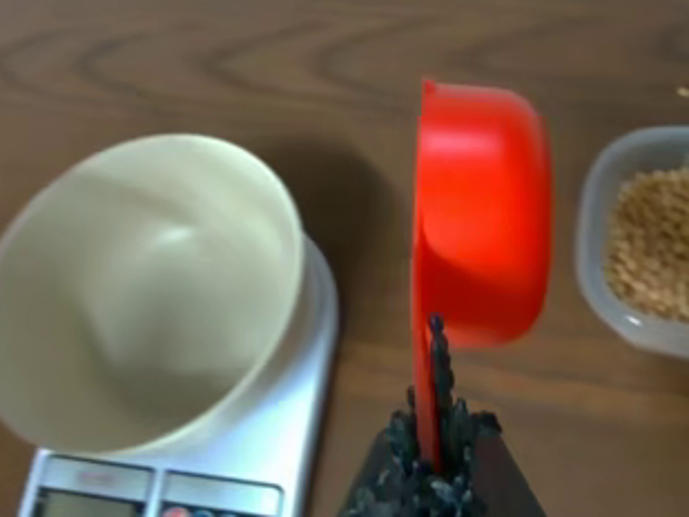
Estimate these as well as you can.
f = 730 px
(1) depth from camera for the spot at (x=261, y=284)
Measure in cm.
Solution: ~40.9 cm.
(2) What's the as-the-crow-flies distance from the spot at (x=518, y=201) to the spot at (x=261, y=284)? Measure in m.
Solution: ~0.284 m.
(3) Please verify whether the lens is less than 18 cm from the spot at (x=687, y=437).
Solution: No.
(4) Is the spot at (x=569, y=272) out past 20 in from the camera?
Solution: No.
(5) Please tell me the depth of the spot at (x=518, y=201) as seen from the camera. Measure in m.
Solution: ~0.136 m.
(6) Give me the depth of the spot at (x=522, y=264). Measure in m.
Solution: ~0.136 m.
